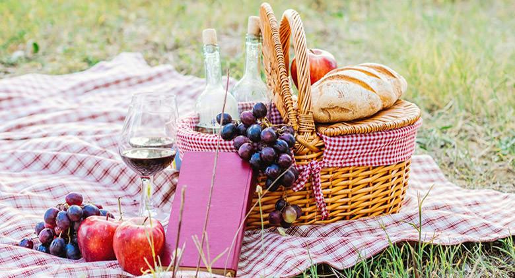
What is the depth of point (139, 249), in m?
1.80
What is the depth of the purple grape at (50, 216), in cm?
189.0
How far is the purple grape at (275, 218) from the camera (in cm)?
194.8
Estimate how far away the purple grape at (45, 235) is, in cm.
191.0
